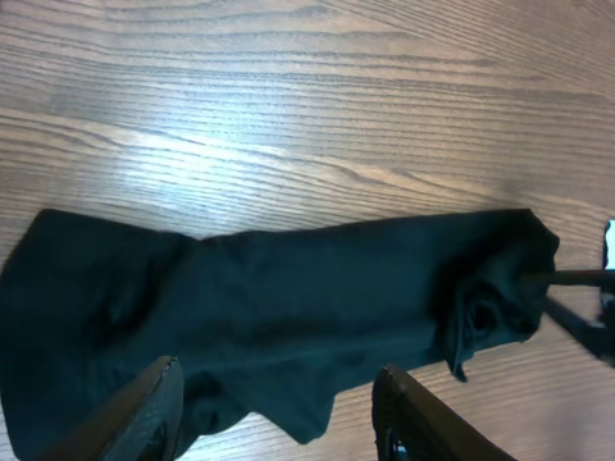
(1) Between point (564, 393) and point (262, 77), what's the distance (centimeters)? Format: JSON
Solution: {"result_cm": 52.6}
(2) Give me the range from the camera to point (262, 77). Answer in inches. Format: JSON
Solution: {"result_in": 12.7}
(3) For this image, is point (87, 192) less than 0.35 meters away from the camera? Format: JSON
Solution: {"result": true}
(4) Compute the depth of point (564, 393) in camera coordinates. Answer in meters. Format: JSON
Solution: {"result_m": 0.536}
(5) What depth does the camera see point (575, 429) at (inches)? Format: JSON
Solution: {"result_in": 21.9}
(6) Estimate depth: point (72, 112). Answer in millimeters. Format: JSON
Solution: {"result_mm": 270}
